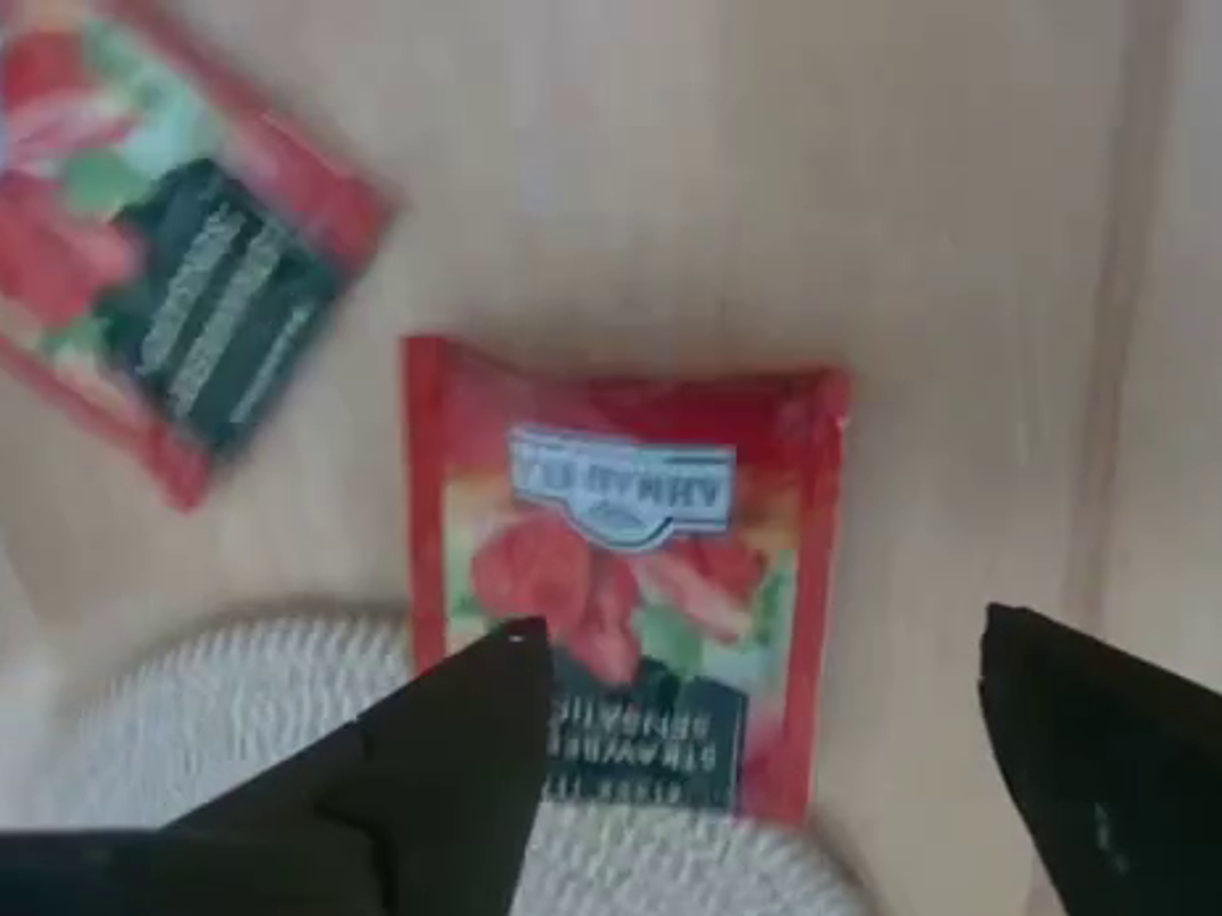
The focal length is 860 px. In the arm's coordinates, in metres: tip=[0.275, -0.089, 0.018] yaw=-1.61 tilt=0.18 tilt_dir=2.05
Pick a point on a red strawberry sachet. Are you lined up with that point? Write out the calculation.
Red strawberry sachet: pixel (624, 500)
Where the gripper would land: (772, 536)
Gap right in the image: about -0.023 m
Gap up in the image: about 0.005 m
Image right, in the arm's axes = (cos(yaw), sin(yaw)) = (cos(-1.61), sin(-1.61)) = (-0.039, -0.999)
Image up, in the arm's axes = (-sin(yaw), cos(yaw)) = (0.999, -0.039)
Move = gap right * image right + gap up * image up = -0.023 * (-0.039, -0.999) + 0.005 * (0.999, -0.039) = (0.006, 0.023) m
Goal = tip + move = (0.275, -0.089) + (0.006, 0.023) = (0.281, -0.066) m
Distance to move = sqrt(0.006^2 + 0.023^2) = 0.024 m
Lined up (within 0.02 m)? 0.024 >= 0.02, so no
